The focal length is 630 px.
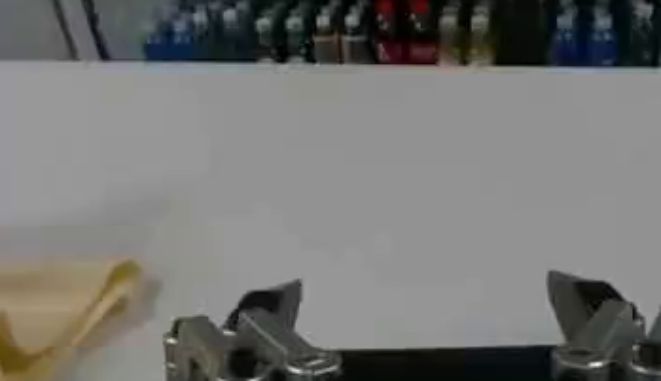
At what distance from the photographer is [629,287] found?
34.1cm

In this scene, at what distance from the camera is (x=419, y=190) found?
449 millimetres

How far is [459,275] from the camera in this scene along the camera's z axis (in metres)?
0.369

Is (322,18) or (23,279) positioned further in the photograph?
(322,18)

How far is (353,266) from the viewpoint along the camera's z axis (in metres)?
0.389

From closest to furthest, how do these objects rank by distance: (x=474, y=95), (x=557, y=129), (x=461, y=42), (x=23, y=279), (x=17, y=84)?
1. (x=23, y=279)
2. (x=557, y=129)
3. (x=474, y=95)
4. (x=17, y=84)
5. (x=461, y=42)

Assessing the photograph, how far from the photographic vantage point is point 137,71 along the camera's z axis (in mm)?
705

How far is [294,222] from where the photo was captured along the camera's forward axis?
1.429 feet

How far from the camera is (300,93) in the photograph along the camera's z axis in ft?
1.993

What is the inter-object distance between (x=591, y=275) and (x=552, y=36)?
106.4cm

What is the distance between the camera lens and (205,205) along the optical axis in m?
0.468

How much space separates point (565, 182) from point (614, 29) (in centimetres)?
99.3

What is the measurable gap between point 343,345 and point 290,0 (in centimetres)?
137.3

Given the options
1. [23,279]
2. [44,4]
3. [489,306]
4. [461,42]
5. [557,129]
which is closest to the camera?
[489,306]

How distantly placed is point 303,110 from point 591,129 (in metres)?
0.254

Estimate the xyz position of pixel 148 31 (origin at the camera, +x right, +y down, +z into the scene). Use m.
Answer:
(-0.433, -0.385, 1.565)

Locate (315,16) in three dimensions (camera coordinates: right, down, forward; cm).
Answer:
(-3.3, -41.7, 150.3)

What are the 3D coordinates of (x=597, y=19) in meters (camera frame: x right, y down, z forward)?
(0.574, -0.366, 1.273)

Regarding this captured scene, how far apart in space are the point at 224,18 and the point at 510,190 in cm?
118.7

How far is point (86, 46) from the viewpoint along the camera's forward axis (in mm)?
2378

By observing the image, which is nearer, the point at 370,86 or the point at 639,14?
the point at 370,86

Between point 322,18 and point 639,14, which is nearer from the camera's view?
point 639,14

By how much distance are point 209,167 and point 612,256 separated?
30.9 cm
